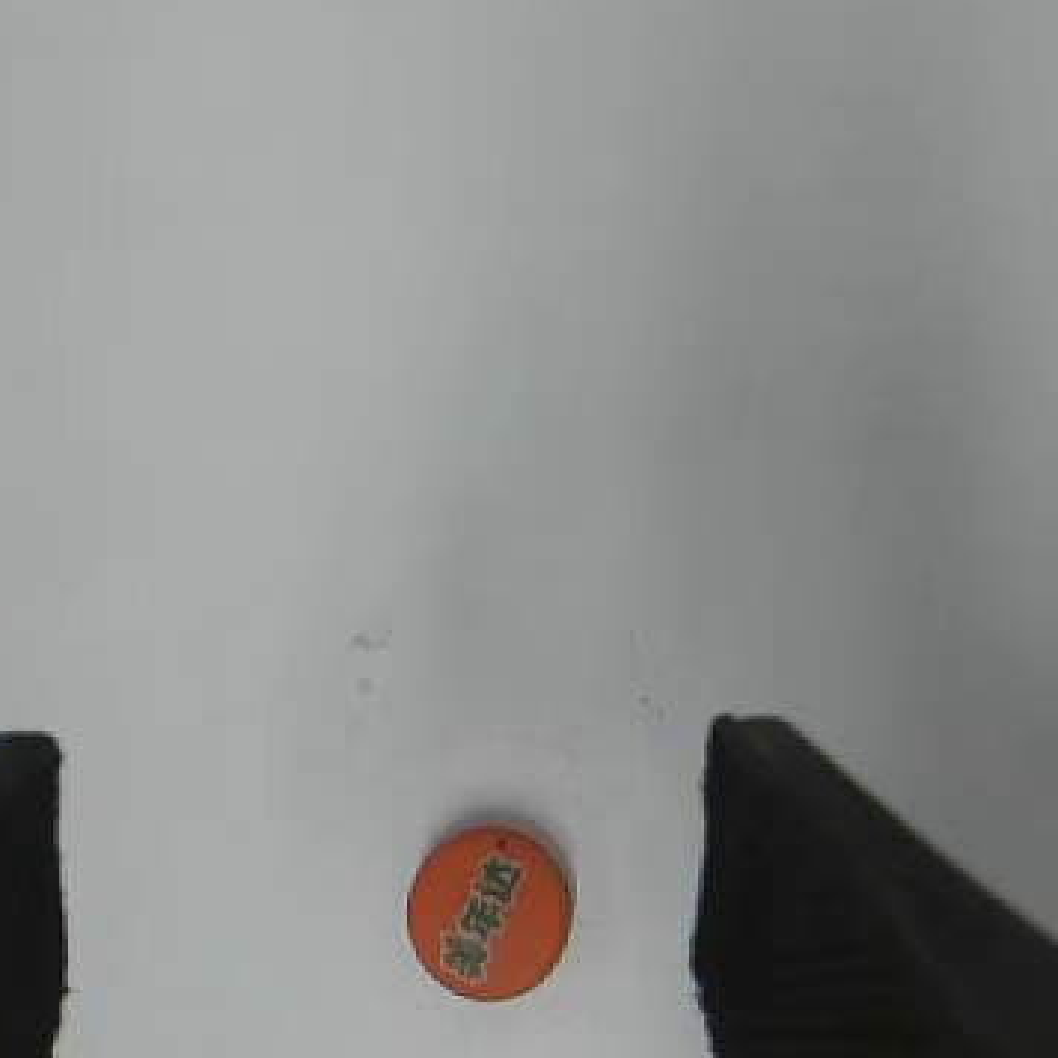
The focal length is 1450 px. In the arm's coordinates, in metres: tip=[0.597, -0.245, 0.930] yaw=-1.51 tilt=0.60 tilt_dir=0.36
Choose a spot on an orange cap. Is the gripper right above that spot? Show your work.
Orange cap: pixel (488, 910)
Going straight down, the gripper lands at: (534, 781)
Gap right in the picture ≈ -0.008 m
Gap up in the picture ≈ -0.024 m
Picture right, in the arm's axes = (cos(yaw), sin(yaw)) = (cos(-1.51), sin(-1.51)) = (0.061, -0.998)
Picture up, in the arm's axes = (-sin(yaw), cos(yaw)) = (0.998, 0.061)
Move = gap right × picture right + gap up × picture up = -0.008 × (0.061, -0.998) + (-0.024) × (0.998, 0.061) = (-0.024, 0.007) m
Goal = tip + move = (0.597, -0.245) + (-0.024, 0.007) = (0.573, -0.238) m
Distance to move = √((-0.024)² + 0.007²) = 0.025 m
Lined up (within 0.02 m)? 0.025 ≥ 0.02, so no
